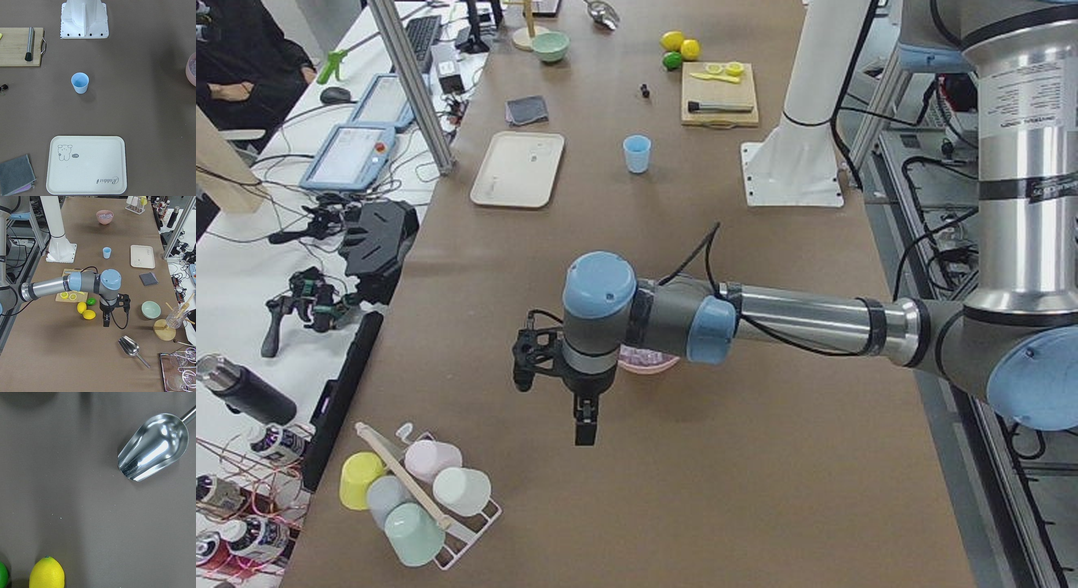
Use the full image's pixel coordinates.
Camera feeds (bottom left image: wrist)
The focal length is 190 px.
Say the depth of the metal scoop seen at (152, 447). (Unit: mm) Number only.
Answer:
371
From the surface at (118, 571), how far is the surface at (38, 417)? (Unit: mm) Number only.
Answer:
370
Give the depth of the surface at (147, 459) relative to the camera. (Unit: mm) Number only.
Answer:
376
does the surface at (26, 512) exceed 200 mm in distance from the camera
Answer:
Yep
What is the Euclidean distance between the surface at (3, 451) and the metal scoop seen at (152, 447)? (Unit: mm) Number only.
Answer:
309
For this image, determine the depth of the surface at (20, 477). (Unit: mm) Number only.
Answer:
409
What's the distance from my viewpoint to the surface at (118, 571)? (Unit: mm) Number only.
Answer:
409
